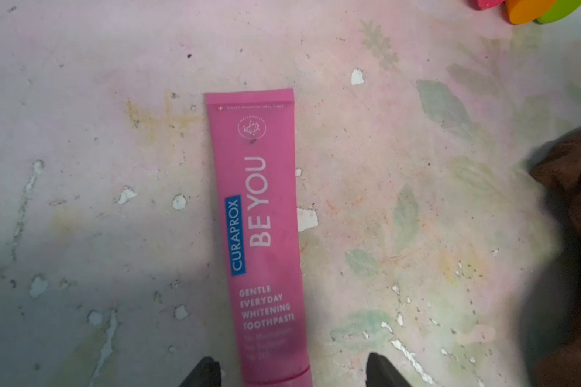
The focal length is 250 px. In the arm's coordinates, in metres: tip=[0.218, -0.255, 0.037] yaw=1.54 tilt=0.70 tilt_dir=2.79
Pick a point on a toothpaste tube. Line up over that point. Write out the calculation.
Toothpaste tube: at (260, 231)
Spot straight below the gripper: (289, 353)
Error right in the picture ~ -0.013 m
Error up in the picture ~ 0.047 m
Picture right, in the arm's axes = (cos(yaw), sin(yaw)) = (cos(1.54), sin(1.54)) = (0.031, 1.000)
Picture up, in the arm's axes = (-sin(yaw), cos(yaw)) = (-1.000, 0.031)
Move = error right * picture right + error up * picture up = -0.013 * (0.031, 1.000) + 0.047 * (-1.000, 0.031) = (-0.047, -0.012) m
Target = tip + move = (0.218, -0.255) + (-0.047, -0.012) = (0.171, -0.267) m
Length of the move = sqrt((-0.047)**2 + (-0.012)**2) = 0.049 m
Lined up before the move (within 0.02 m)? 0.049 >= 0.02, so no
